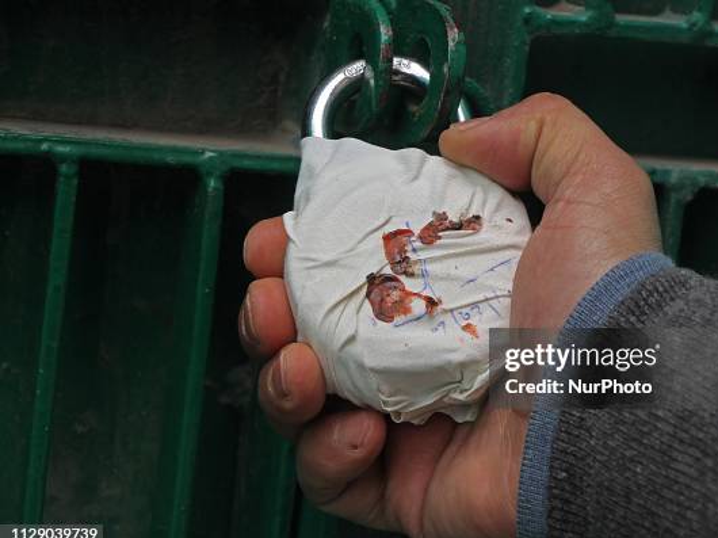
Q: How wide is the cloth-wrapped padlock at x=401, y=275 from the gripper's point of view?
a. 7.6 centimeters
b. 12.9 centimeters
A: a
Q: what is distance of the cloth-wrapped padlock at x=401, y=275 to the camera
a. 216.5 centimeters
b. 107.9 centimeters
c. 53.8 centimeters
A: c
